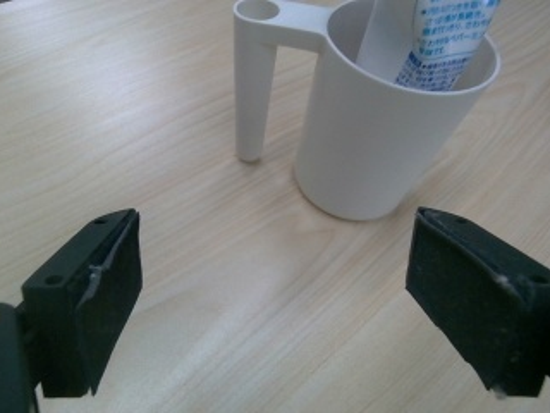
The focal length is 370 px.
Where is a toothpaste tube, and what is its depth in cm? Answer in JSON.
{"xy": [435, 28], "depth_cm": 12.9}
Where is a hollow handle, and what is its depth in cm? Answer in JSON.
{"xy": [272, 23], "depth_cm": 16.0}
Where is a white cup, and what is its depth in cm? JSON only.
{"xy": [378, 128], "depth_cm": 16.0}
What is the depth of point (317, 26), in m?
0.161
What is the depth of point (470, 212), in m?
0.232
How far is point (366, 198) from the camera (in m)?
0.202
